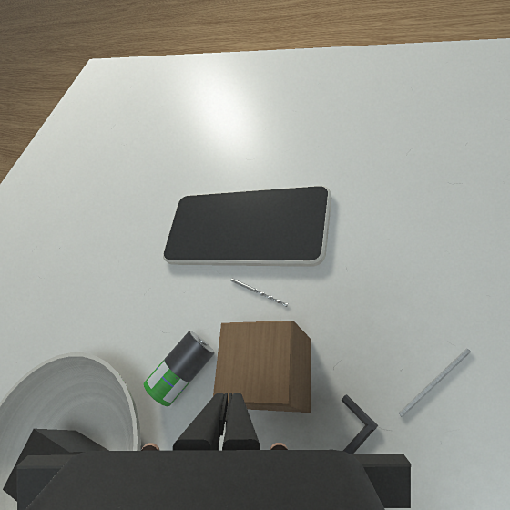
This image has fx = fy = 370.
<question>Which one's closer to the fingers, the bowl located at (66, 405) or the drill bit located at (255, 290)?</question>
<answer>the drill bit</answer>
<question>To line the hand up with the phone located at (251, 228), how far left or right, and how far up or down? No need to be exact.</question>
<answer>right 1 cm, then up 8 cm</answer>
<question>Sideways move to line up with the driver bit located at (434, 382), please. No need to be exact.</question>
<answer>right 12 cm</answer>
<question>right shift needed to reach the point at (427, 246)?</question>
<answer>yep</answer>
<question>How much do I need to move up or down, in my own frame, to center the gripper on the hex key located at (364, 431)? No need to be exact.</question>
<answer>down 5 cm</answer>
<question>The block located at (265, 365), relative to the gripper: left side or right side?</question>
<answer>right</answer>
<question>quick check: the hex key located at (364, 431) left or right of the tool tip</question>
<answer>right</answer>
